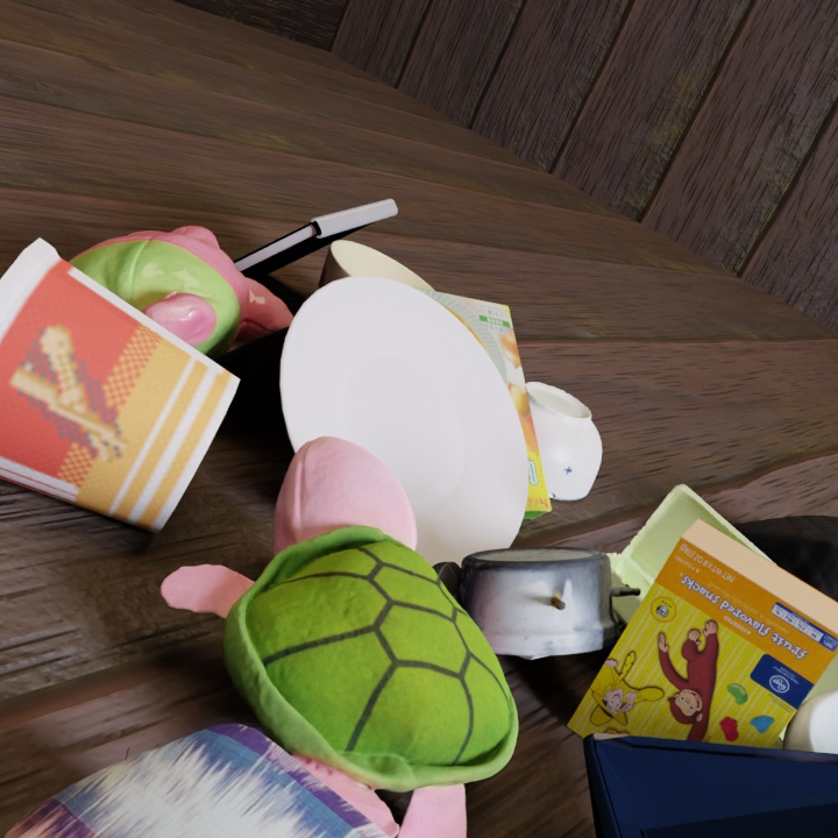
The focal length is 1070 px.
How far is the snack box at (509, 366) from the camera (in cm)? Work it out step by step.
Edges: (441, 291), (545, 514)
True size ≈ 17.6 cm
Apparent size = sqrt((545 - 441)^2 + (514 - 291)^2) = 246 px
Distance from the camera = focal length * true size / apparent size = 1070 * 17.6 / 246 = 76.6 cm
